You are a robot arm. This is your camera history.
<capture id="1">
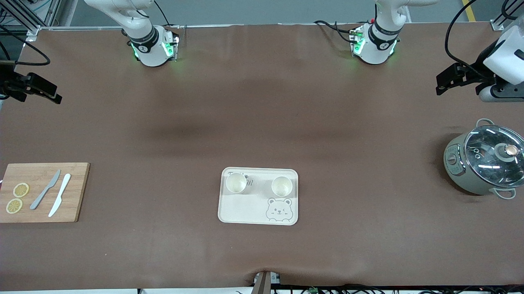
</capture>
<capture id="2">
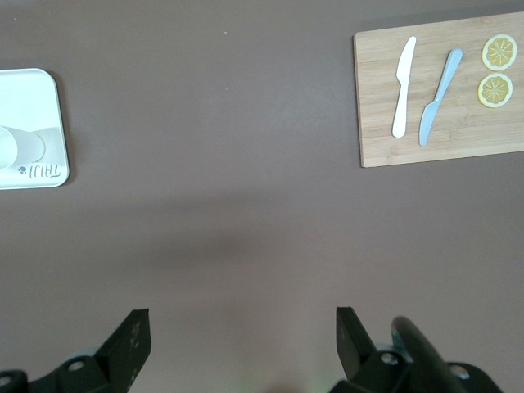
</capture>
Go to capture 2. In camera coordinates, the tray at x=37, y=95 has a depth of 59 cm.
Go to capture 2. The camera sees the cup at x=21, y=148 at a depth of 59 cm.
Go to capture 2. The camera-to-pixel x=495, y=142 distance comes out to 59 cm.
